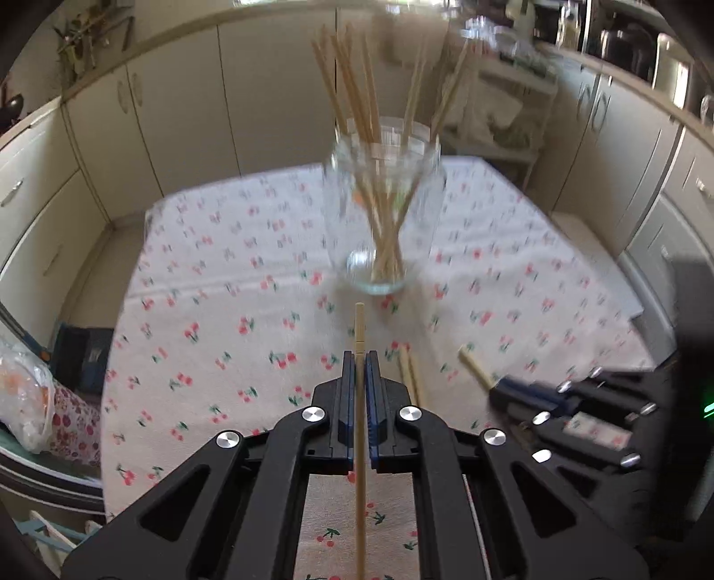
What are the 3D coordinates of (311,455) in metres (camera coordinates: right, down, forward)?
(-0.011, 0.044, 0.063)

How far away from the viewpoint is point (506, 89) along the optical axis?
1.896 ft

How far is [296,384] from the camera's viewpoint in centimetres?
17.2

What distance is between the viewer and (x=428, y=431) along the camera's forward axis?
0.218 feet

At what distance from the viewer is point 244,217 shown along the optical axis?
0.931ft

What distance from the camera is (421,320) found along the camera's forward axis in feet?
0.682

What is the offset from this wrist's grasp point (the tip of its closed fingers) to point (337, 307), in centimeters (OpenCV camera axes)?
(-1.4, -2.1, 8.4)

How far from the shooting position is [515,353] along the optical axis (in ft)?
0.612

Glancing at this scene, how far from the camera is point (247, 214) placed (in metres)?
0.289

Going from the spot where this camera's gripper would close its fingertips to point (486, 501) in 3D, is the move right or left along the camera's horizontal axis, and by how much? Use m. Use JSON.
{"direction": "right", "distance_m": 0.032}

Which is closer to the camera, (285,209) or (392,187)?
(392,187)

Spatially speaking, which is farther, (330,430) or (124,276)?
(124,276)

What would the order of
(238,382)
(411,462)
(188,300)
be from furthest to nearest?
(188,300) > (238,382) > (411,462)

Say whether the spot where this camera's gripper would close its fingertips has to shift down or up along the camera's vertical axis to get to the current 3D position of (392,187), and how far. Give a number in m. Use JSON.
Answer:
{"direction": "up", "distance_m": 0.094}

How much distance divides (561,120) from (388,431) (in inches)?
42.53

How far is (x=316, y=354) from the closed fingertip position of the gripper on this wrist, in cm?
6.4

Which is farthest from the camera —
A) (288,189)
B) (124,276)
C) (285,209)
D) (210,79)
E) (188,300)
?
(124,276)

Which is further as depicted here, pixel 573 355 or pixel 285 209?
pixel 285 209

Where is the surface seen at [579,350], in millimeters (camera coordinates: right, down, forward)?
(201, 54, 182)

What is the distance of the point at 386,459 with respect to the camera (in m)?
0.062

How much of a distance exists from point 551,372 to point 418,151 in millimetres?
194

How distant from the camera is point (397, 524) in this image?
0.371 ft

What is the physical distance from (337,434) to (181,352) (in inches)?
6.60

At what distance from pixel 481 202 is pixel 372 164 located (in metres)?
0.237

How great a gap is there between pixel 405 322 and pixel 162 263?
247mm

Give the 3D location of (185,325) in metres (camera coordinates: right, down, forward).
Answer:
(-0.139, 0.029, 0.194)

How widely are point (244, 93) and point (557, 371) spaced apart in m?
1.031
